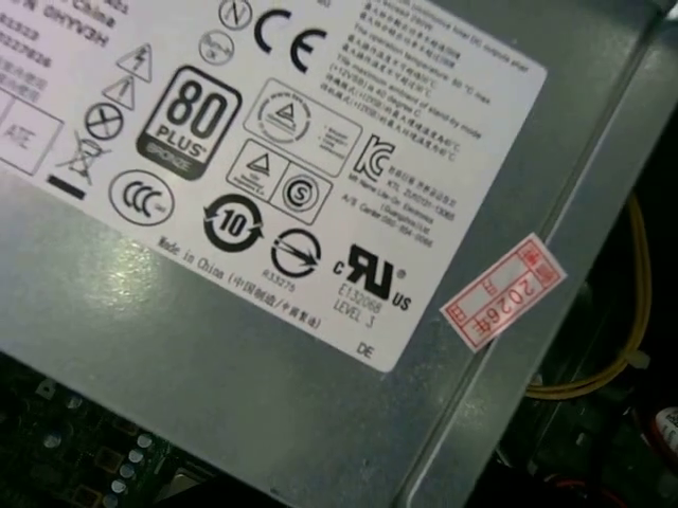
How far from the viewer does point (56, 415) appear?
18.6cm

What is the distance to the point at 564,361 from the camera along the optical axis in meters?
0.206

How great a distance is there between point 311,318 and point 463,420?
0.022 metres

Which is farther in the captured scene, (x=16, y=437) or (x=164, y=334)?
(x=16, y=437)

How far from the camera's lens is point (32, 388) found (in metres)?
0.186

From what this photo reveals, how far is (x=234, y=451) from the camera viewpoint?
0.163 ft

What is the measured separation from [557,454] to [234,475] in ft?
0.673

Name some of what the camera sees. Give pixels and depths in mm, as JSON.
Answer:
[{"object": "small red sticker", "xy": [501, 294], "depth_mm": 51}]

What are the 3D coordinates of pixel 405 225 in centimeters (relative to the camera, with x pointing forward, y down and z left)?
(5.1, -0.4, -0.8)

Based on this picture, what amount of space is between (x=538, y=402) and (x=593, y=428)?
0.028 metres

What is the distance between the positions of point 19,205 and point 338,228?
0.038 metres

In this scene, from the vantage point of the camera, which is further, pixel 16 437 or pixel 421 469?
pixel 16 437

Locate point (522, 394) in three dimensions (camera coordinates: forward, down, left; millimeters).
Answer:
(52, 17, -23)

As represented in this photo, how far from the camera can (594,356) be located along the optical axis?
0.667 feet

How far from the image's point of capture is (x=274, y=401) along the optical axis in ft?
0.164

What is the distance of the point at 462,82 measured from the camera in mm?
51

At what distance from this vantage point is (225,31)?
0.050 m

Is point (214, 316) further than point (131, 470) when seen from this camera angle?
No
